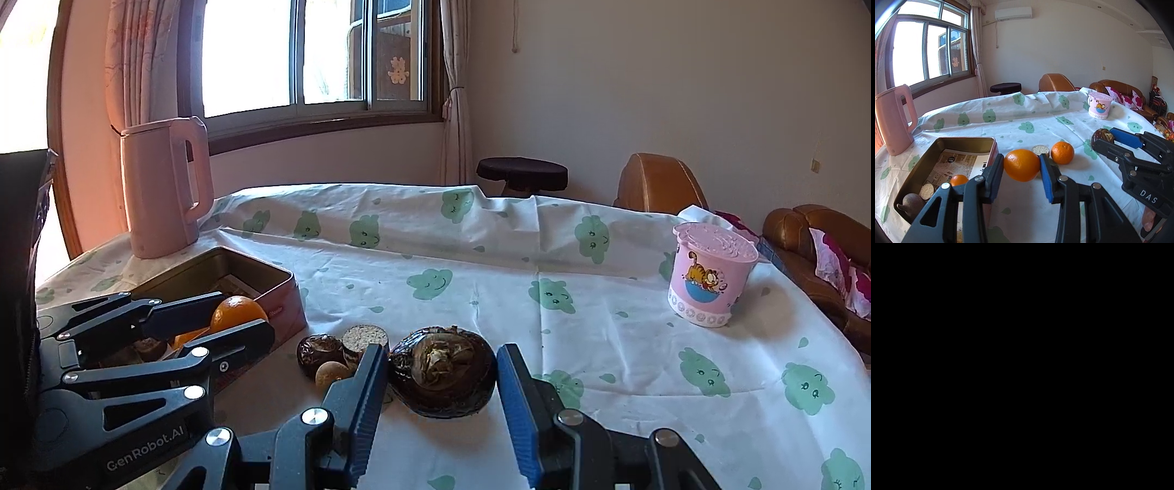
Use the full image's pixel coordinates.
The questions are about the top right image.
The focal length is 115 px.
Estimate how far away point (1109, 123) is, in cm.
32.5
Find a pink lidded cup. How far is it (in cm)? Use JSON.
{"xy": [1099, 108], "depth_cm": 34.2}
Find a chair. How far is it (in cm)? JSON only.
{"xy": [1054, 82], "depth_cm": 125.6}
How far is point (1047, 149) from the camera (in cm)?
20.4
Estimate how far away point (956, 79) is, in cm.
146.2
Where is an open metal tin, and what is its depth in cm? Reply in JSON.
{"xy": [964, 138], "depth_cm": 21.2}
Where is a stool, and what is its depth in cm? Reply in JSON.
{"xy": [1006, 87], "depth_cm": 190.1}
